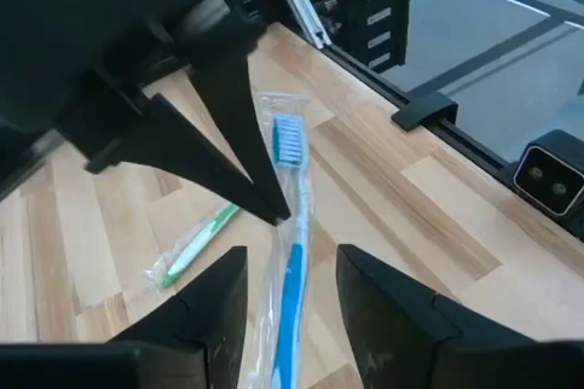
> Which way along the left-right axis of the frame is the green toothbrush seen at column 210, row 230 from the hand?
Left
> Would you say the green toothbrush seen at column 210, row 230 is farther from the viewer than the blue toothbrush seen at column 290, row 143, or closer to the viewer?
Farther
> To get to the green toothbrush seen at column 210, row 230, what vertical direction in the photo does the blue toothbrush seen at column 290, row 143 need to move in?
Down
